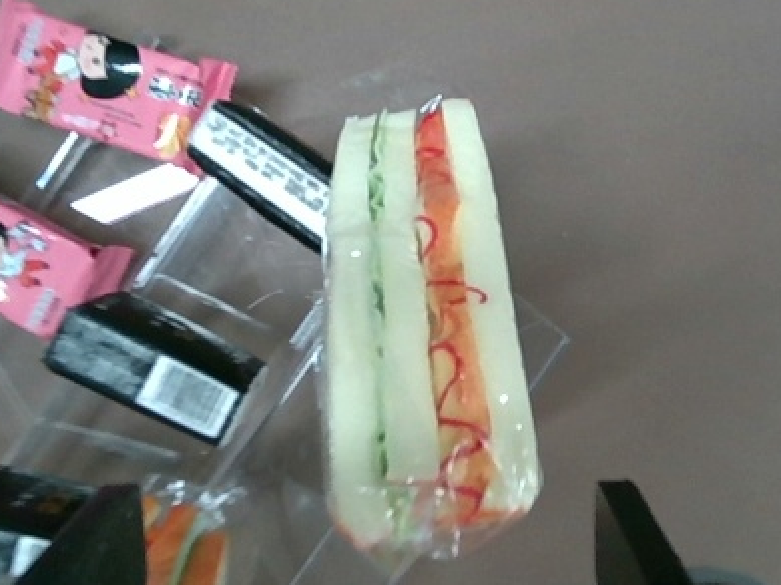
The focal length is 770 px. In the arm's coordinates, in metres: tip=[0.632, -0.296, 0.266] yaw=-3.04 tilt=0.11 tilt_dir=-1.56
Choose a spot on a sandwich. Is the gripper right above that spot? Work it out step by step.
Sandwich: pixel (429, 325)
Going straight down, the gripper lands at: (384, 445)
Error right in the image ≈ 0.012 m
Error up in the image ≈ 0.025 m
Image right, in the arm's axes = (cos(yaw), sin(yaw)) = (cos(-3.04), sin(-3.04)) = (-0.995, -0.101)
Image up, in the arm's axes = (-sin(yaw), cos(yaw)) = (0.101, -0.995)
Move = error right × image right + error up × image up = 0.012 × (-0.995, -0.101) + 0.025 × (0.101, -0.995) = (-0.009, -0.026) m
New position = tip + move = (0.632, -0.296) + (-0.009, -0.026) = (0.623, -0.322) m
Distance to move = √((-0.009)² + (-0.026)²) = 0.028 m
Lined up (within 0.02 m)? 0.028 ≥ 0.02, so no
